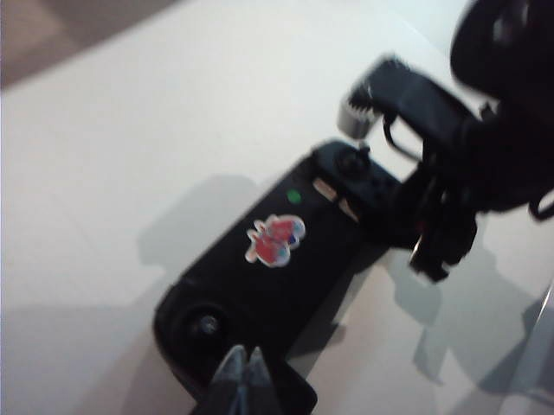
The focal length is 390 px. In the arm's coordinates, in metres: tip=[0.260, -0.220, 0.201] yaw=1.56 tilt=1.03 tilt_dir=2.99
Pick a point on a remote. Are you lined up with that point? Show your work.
Remote: at (277, 258)
Where the gripper would land if lowered vertically: (200, 403)
Error right in the image ~ 0.040 m
Error up in the image ~ 0.088 m
Image right, in the arm's axes = (cos(yaw), sin(yaw)) = (cos(1.56), sin(1.56)) = (0.011, 1.000)
Image up, in the arm's axes = (-sin(yaw), cos(yaw)) = (-1.000, 0.011)
Move = error right * image right + error up * image up = 0.040 * (0.011, 1.000) + 0.088 * (-1.000, 0.011) = (-0.088, 0.041) m
Goal = tip + move = (0.260, -0.220) + (-0.088, 0.041) = (0.172, -0.179) m
Length of the move = sqrt((-0.088)**2 + 0.041**2) = 0.097 m
Lined up (within 0.02 m)? 0.097 >= 0.02, so no
